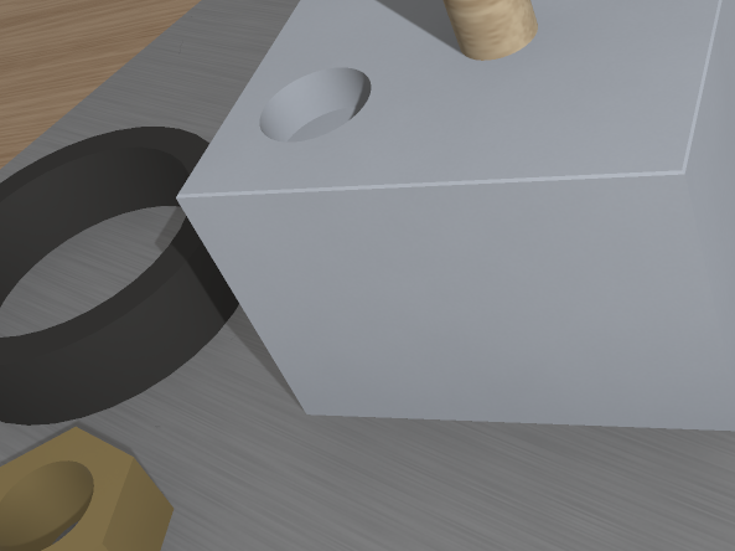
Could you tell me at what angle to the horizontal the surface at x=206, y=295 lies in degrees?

90 degrees

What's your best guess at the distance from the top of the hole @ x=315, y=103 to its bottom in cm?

1.1 cm

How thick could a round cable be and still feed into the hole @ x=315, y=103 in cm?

2.5 cm

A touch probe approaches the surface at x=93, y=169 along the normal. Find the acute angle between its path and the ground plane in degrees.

0 degrees

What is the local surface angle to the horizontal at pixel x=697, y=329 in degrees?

90 degrees

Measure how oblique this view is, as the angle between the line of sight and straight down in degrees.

51 degrees

